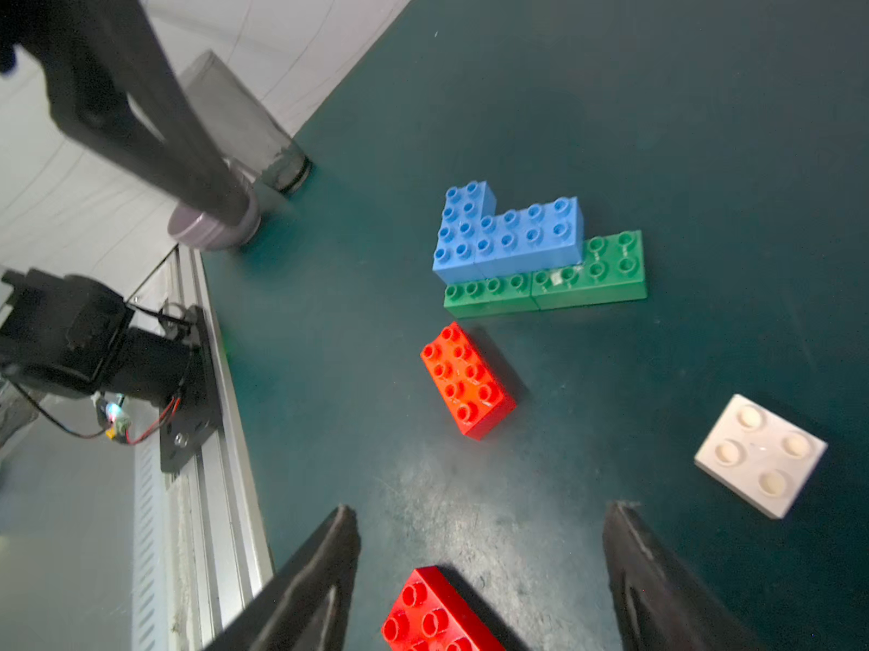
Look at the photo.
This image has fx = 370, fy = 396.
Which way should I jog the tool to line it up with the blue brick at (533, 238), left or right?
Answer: right
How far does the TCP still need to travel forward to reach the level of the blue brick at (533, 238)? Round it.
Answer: 16 centimetres
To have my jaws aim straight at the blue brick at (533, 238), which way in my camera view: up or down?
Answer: up
